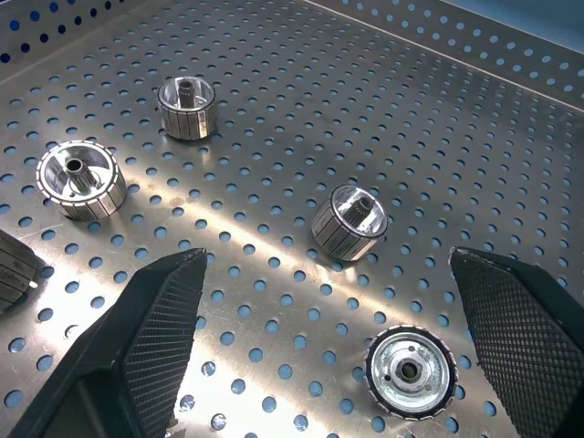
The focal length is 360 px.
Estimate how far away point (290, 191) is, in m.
0.241
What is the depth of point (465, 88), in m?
0.341
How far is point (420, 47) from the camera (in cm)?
36.8
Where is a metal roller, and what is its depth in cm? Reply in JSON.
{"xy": [349, 223], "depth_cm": 20.4}
